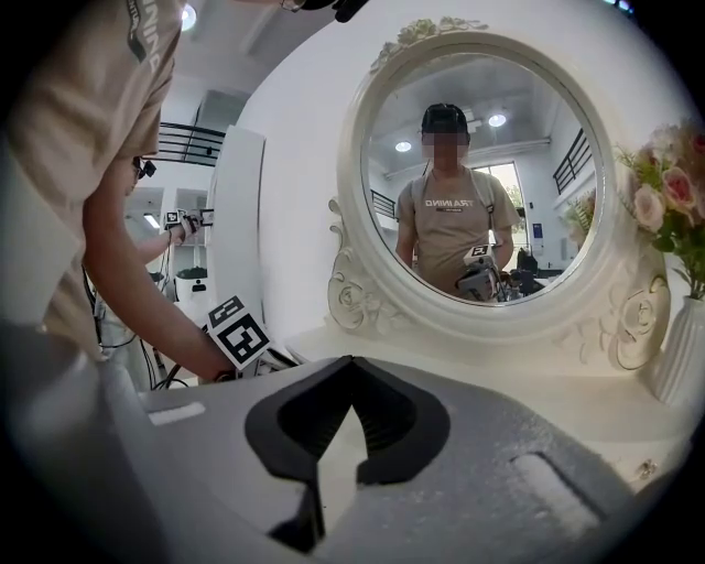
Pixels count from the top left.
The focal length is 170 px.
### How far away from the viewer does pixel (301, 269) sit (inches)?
around 22.9in

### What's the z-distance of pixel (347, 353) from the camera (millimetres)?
around 301mm

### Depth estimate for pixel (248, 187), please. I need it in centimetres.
around 77.8cm

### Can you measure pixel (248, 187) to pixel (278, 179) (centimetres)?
around 25.5cm

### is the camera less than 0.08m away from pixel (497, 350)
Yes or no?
no

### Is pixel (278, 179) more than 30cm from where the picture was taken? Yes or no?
yes

